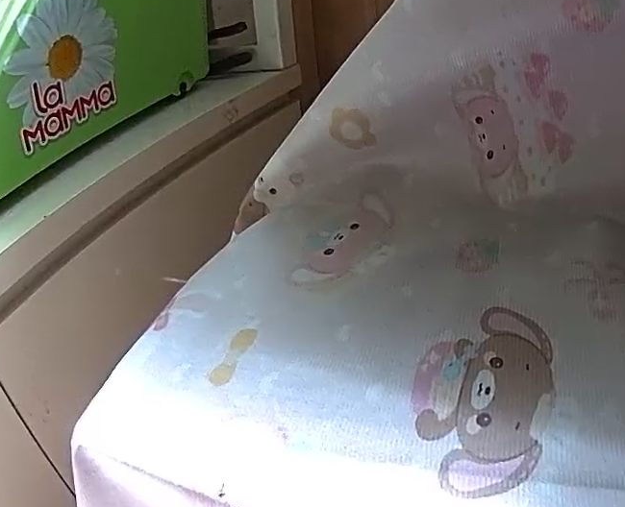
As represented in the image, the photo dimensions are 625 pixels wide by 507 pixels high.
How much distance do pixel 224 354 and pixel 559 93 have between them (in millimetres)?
210

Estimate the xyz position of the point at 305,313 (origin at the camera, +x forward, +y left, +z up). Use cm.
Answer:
(26.5, 0.3, -2.7)

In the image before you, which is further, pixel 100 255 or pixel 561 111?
pixel 100 255

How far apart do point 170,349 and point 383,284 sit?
0.10 metres

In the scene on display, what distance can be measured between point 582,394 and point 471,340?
0.05m

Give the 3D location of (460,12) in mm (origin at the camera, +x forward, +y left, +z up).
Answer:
(275, -66, 124)

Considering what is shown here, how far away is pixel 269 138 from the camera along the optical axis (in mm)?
613

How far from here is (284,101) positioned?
628 millimetres

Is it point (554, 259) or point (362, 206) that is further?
point (362, 206)

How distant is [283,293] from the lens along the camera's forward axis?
28.3 centimetres

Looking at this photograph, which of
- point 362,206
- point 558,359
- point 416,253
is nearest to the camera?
point 558,359

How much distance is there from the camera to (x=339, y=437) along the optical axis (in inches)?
7.80

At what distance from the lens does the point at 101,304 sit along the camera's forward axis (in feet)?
1.44

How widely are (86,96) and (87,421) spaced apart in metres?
0.32

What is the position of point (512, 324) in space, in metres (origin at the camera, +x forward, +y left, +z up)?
(0.235, -0.083, -0.029)

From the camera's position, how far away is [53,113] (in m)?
0.43

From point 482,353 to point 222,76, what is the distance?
504 millimetres

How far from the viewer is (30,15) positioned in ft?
1.24

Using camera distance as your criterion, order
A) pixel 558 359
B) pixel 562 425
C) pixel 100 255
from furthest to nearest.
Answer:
pixel 100 255 → pixel 558 359 → pixel 562 425

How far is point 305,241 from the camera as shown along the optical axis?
0.32 meters

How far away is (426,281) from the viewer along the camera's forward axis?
271 millimetres

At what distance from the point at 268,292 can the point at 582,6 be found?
204 mm
